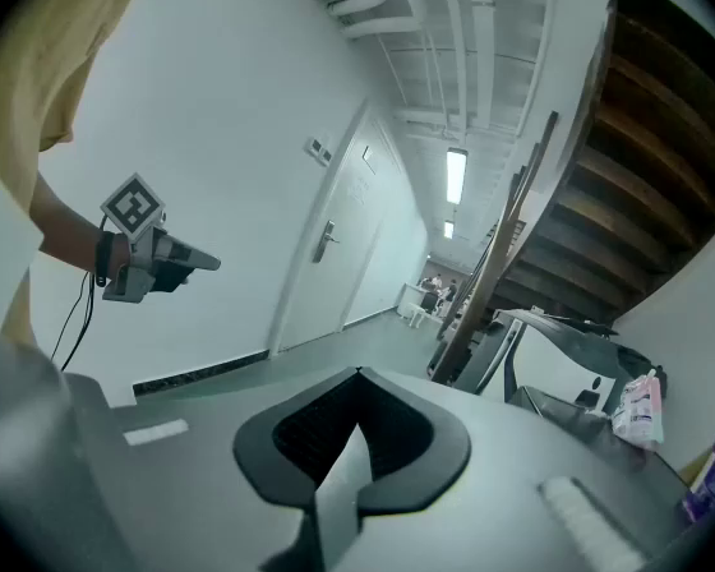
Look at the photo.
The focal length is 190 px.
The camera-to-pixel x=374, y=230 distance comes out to 2.0 metres.
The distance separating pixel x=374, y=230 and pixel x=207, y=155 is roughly 1.7 metres.
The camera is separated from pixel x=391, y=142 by 1.5 metres.
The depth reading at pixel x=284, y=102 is 0.7 metres.
